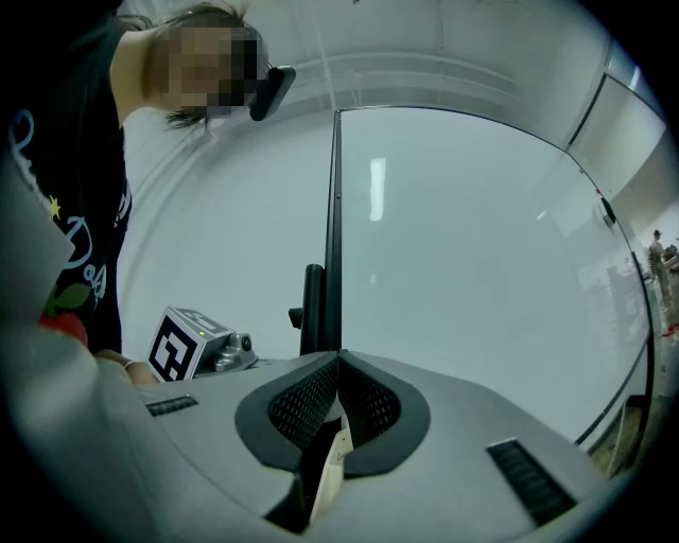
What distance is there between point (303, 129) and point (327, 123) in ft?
0.739

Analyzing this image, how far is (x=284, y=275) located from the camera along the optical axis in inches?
25.63

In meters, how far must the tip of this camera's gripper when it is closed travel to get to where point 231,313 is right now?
0.713

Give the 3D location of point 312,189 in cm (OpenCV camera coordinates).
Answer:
(-15.3, -44.7, 82.8)

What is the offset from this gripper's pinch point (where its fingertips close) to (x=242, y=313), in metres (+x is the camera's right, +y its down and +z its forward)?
(-0.410, 0.133, 0.507)

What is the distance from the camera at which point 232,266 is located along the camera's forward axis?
0.715 m

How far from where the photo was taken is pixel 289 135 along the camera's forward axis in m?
1.197

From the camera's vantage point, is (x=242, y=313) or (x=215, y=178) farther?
(x=215, y=178)

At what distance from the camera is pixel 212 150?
4.166ft

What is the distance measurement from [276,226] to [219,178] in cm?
101.0

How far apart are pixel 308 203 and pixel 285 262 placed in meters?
0.343

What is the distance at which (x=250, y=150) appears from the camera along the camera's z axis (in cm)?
121.5

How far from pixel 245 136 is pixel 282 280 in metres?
2.046

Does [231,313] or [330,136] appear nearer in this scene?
[231,313]

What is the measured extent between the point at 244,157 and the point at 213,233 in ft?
2.910

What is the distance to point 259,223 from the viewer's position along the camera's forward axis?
0.796m

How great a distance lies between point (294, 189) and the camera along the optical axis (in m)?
0.855

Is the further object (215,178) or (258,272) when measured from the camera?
(215,178)

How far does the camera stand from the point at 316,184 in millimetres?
842

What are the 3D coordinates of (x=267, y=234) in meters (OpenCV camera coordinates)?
(-0.360, -0.175, 0.752)

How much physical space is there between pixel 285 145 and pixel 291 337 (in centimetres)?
143.1

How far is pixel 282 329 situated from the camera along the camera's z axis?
22.34 inches

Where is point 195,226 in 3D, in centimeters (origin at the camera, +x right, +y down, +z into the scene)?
(-103.9, -31.4, 90.5)

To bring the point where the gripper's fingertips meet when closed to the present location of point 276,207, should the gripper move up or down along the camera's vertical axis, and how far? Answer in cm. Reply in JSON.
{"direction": "up", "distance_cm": 40.0}
